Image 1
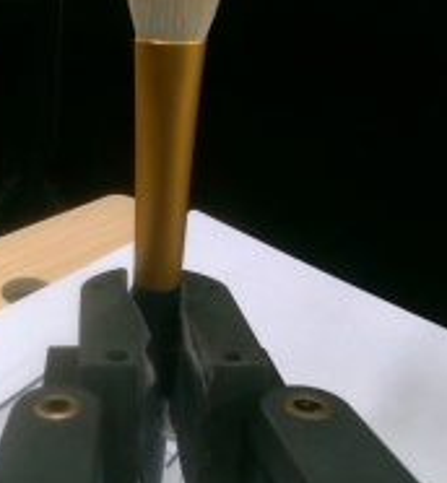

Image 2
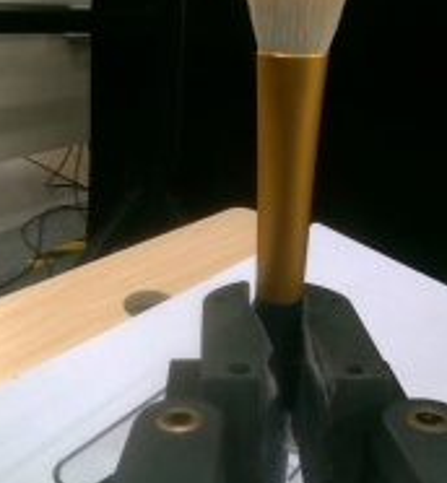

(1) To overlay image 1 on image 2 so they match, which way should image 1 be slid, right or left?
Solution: right
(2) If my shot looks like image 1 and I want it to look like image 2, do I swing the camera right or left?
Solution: left
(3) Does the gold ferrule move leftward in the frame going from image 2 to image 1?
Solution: yes
